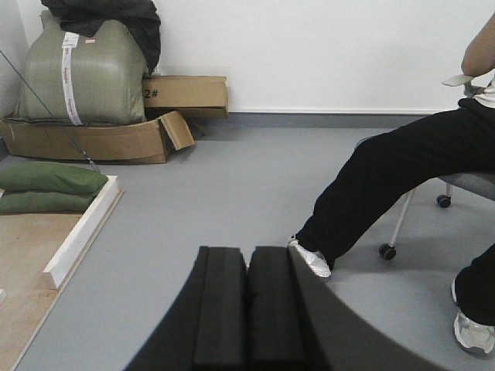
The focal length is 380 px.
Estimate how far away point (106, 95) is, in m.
1.916
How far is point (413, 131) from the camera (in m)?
1.183
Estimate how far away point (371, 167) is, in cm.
121.3
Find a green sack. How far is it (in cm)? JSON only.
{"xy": [32, 175], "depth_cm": 163.9}
